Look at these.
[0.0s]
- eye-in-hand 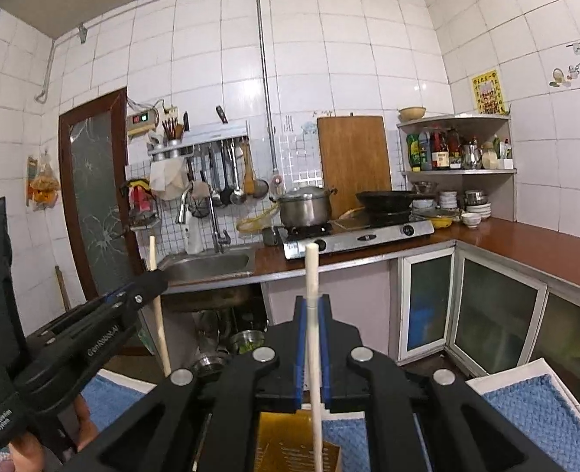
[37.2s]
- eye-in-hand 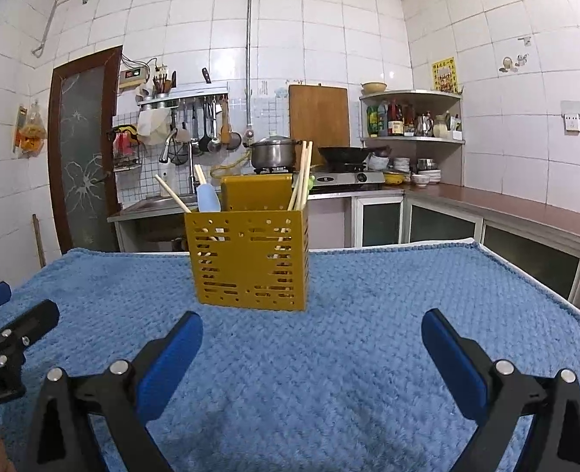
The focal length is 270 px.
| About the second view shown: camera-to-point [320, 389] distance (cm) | 20.4 |
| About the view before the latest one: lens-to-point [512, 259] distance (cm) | 72.9 |
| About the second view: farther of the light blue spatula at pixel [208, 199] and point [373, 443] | light blue spatula at pixel [208, 199] |
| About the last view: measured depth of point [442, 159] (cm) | 164.7 |
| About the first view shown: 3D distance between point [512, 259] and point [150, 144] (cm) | 184.4 |
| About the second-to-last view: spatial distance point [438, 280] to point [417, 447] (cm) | 128.6 |
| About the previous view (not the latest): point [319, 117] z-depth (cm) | 146.8 |
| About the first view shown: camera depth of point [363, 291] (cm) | 114.4 |
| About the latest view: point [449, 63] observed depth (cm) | 134.8 |
